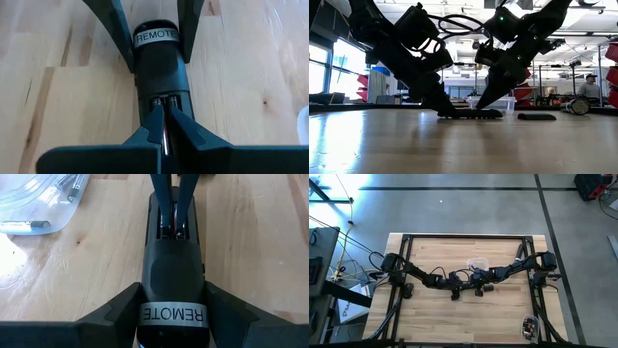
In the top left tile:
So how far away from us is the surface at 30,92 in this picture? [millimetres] 141 mm
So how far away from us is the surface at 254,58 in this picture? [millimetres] 141 mm
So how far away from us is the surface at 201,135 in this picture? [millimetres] 66 mm
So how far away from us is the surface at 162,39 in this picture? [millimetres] 128 mm
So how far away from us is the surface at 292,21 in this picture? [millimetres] 151 mm
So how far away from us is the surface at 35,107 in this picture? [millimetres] 136 mm
